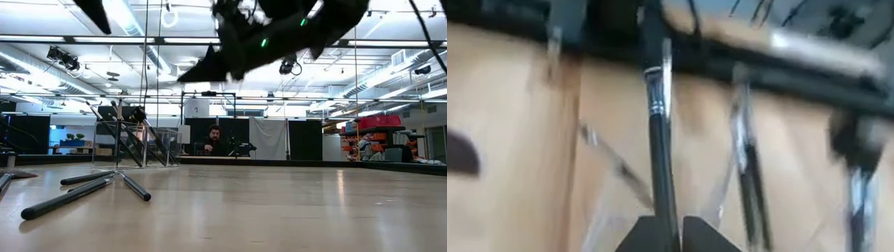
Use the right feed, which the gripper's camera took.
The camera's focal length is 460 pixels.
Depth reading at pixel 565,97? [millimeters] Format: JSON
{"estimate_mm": 391}

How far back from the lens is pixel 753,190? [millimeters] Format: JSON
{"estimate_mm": 260}

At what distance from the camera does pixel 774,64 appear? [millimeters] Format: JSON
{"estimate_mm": 545}

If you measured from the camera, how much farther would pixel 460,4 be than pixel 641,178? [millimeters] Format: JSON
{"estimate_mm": 67}

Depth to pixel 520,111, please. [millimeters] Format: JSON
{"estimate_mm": 356}

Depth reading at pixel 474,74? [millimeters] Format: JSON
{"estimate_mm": 374}

